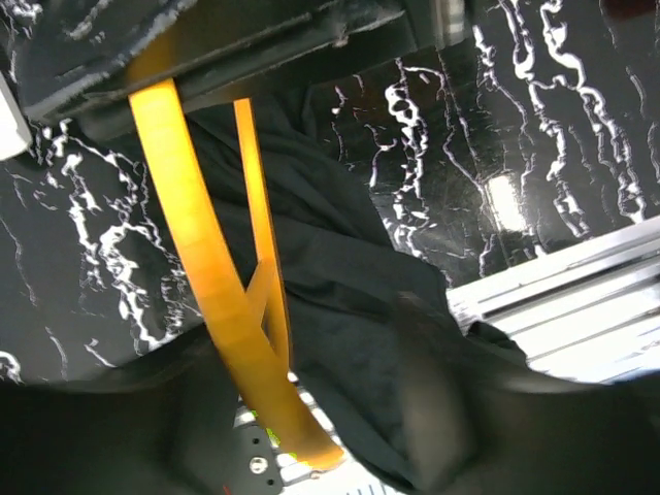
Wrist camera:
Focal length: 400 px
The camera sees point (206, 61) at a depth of 3.1in.
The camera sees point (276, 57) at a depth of 3.2in.
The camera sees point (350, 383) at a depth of 13.4in.
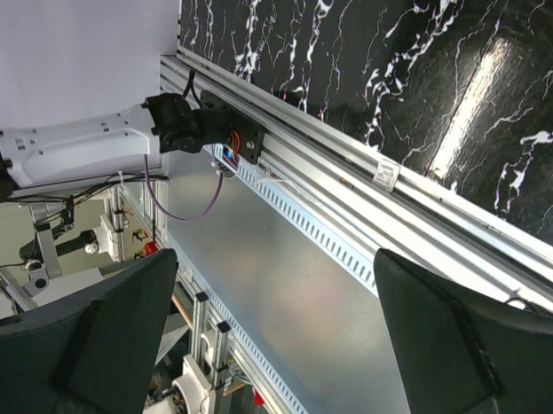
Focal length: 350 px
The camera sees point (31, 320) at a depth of 2.9in.
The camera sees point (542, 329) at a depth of 2.4in.
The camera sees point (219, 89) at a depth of 25.2in.
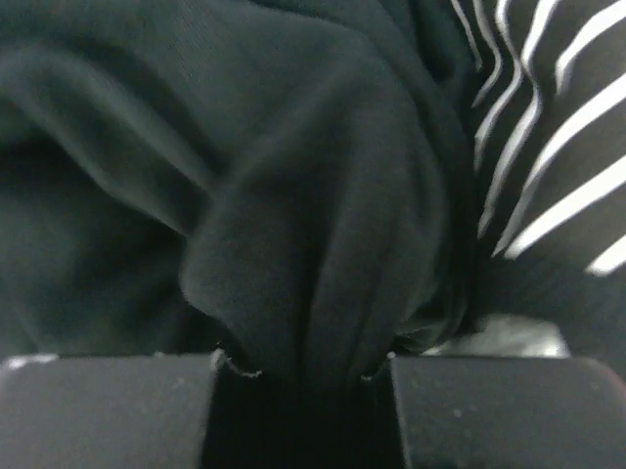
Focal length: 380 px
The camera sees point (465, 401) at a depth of 1.2in.
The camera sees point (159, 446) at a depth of 1.2in.
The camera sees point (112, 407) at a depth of 1.2in.
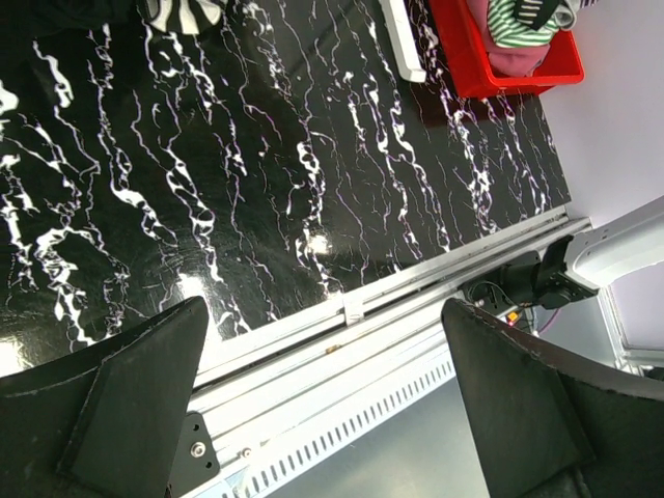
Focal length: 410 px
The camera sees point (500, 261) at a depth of 26.8in.
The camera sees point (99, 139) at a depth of 16.0in.
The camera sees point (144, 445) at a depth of 3.8in.
